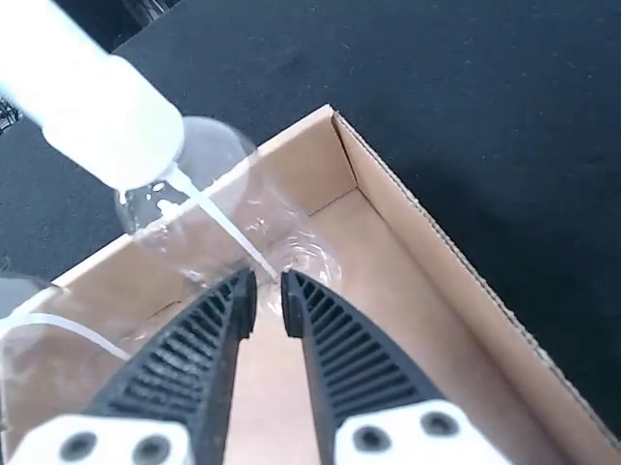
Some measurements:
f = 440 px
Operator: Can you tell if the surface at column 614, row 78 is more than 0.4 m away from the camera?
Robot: No
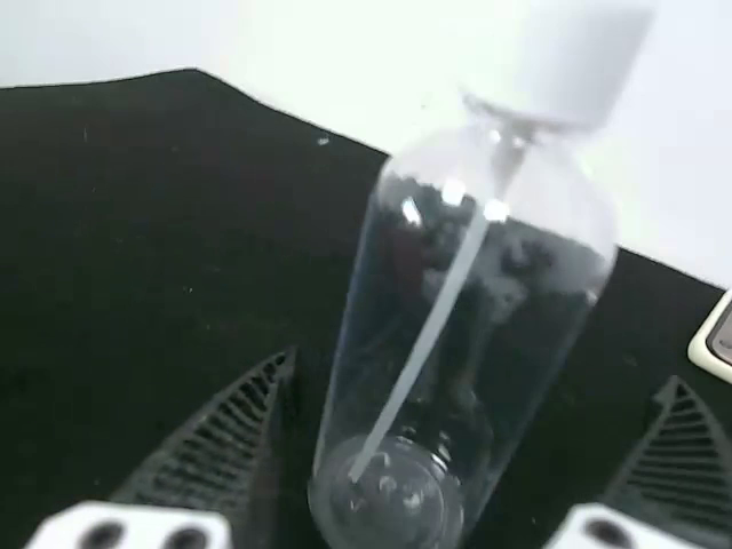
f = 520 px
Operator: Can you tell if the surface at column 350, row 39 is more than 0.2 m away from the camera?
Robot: Yes
